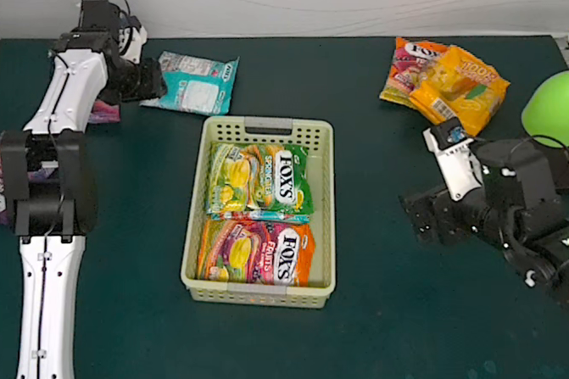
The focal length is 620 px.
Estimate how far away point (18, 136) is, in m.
0.706
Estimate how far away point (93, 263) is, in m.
0.745
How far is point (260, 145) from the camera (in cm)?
103.7
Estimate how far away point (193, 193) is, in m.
0.926
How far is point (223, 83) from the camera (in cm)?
115.6
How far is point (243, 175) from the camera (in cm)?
99.2
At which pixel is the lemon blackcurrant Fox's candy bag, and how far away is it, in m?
(270, 252), 0.930 m
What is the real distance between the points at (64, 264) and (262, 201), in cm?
34.8
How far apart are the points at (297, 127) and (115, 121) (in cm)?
33.2
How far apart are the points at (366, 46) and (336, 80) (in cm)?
10.9
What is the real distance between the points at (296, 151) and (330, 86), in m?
0.182
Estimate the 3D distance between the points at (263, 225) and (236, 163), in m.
0.112
